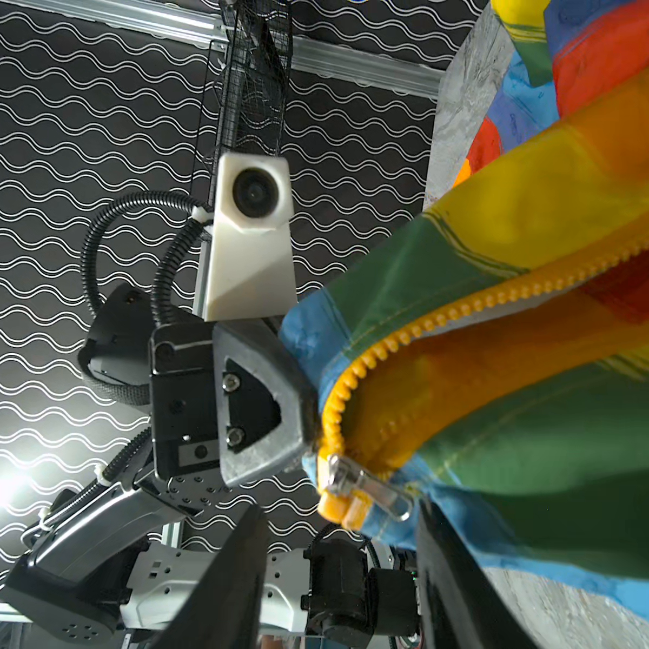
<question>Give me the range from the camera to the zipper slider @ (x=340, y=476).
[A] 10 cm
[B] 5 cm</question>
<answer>[A] 10 cm</answer>
